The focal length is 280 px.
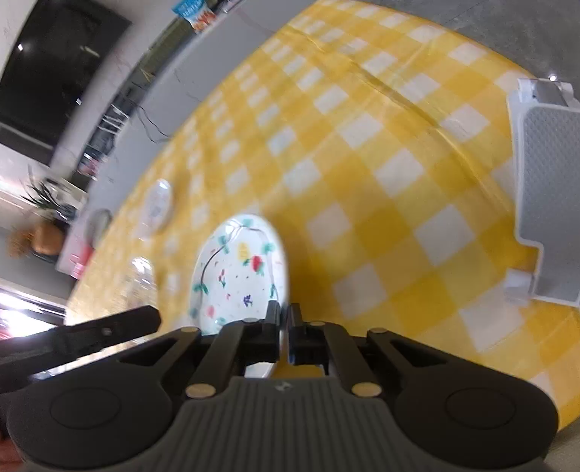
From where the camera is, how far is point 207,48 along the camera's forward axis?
4.066 ft

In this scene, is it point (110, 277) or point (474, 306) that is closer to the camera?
point (474, 306)

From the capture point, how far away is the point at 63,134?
1.432m

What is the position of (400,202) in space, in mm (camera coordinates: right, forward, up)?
(72, 174, 22)

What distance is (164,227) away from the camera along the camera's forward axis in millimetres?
369

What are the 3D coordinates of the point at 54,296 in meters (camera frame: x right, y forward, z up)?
(-2.370, 2.079, -0.595)

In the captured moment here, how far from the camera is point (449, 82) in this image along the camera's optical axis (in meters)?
0.174

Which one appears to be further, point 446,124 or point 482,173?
point 446,124

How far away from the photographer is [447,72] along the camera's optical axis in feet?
0.579

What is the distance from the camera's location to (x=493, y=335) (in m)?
0.113

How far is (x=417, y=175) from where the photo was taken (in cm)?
17.2

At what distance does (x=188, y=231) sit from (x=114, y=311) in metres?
0.240

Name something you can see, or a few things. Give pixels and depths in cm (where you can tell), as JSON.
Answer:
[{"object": "large plate", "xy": [240, 275], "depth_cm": 18.9}, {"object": "rack", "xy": [549, 199]}]

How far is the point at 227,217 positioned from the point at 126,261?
27.6 cm

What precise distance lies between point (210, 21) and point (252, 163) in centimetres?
154.0

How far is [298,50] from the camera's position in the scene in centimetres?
32.1

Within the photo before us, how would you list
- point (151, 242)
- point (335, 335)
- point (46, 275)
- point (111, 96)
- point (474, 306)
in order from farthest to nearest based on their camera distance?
1. point (46, 275)
2. point (111, 96)
3. point (151, 242)
4. point (474, 306)
5. point (335, 335)

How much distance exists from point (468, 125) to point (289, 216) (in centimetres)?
15.5
